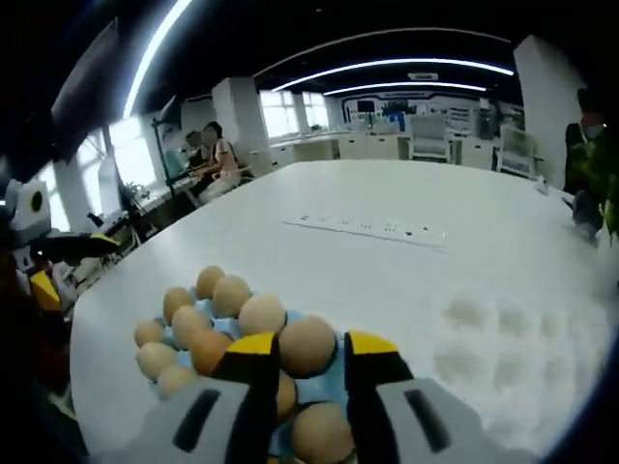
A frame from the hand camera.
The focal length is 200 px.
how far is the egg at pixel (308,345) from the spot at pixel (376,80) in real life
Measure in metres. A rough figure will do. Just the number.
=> 7.1
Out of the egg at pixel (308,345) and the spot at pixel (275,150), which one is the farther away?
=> spot at pixel (275,150)
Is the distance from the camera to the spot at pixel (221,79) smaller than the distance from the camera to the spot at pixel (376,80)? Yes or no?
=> Yes
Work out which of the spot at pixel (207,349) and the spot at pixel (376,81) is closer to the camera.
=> spot at pixel (207,349)
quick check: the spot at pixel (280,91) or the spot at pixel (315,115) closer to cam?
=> spot at pixel (280,91)
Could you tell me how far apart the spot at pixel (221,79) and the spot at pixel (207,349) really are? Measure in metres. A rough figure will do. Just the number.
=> 5.1
